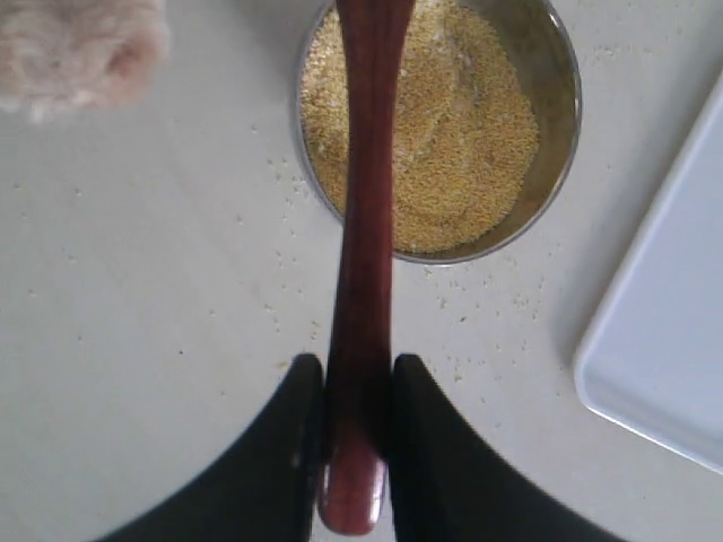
The photo places the spoon at (367,169) at a depth of 4.2 in.
The distance from the camera to the point at (72,239) is 10.7 in.
From where the picture was taken, the point at (242,234) is about 11.6 in away.
How much farther the point at (642,400) is than the point at (398,148) from the camera: 4.7 in.
Comparing the point at (694,294) and the point at (250,367), the smaller distance from the camera belongs to the point at (250,367).
The camera's distance to the point at (679,145) comes out to 14.1 in.
